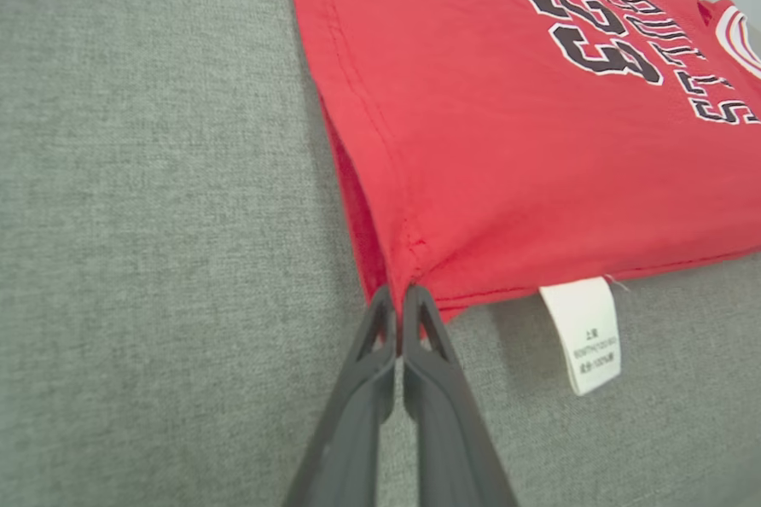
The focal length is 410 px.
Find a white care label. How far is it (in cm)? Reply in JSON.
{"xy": [587, 335], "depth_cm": 12.3}
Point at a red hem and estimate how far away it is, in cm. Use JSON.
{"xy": [514, 289], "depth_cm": 13.5}
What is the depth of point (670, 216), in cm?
17.6
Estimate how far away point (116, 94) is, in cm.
12.0
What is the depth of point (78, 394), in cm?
9.1
